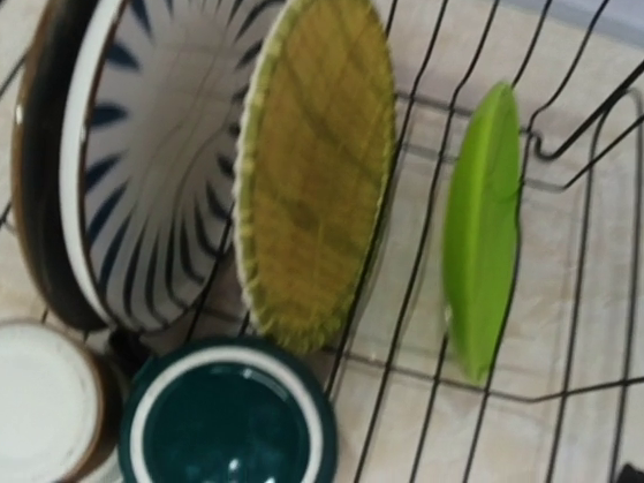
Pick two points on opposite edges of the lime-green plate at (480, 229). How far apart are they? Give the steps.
Actual size ≈ 12.5 cm
Edges: (467, 374), (495, 86)
Apparent size = √((495 − 467)² + (374 − 86)²) = 289 px
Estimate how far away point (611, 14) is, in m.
0.449
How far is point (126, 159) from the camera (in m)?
0.218
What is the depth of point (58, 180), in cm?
17.5
